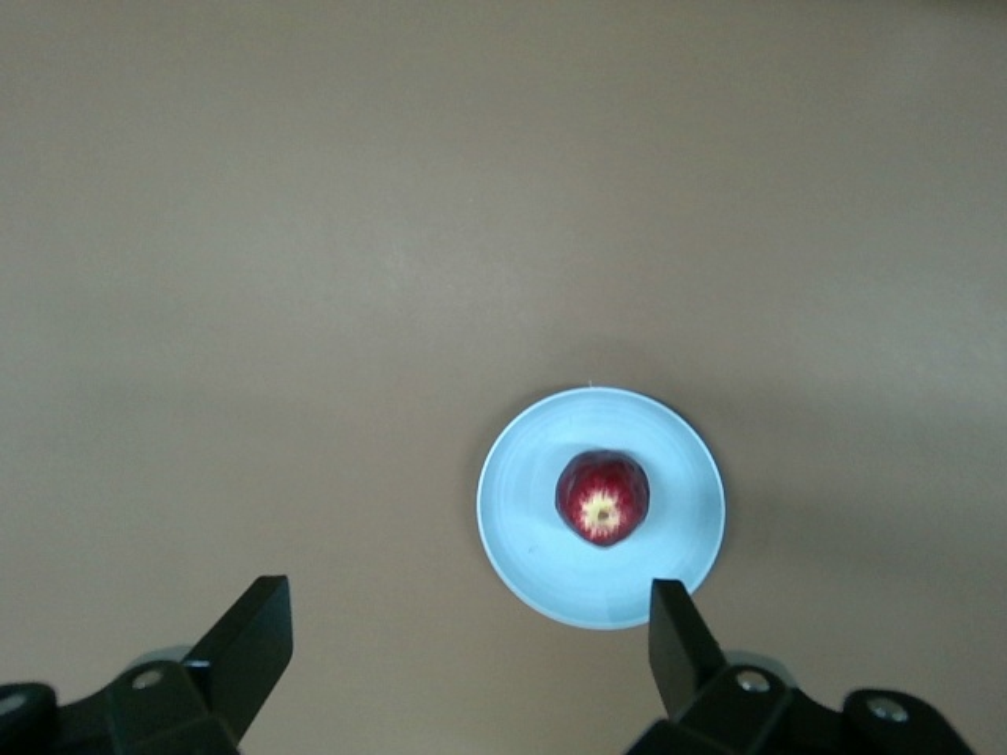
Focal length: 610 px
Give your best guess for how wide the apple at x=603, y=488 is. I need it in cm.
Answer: 6.8cm.
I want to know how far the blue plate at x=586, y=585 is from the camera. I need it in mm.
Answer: 512mm.
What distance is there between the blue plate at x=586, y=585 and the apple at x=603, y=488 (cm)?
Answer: 12.5cm.
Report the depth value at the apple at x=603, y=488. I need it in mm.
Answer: 432mm.
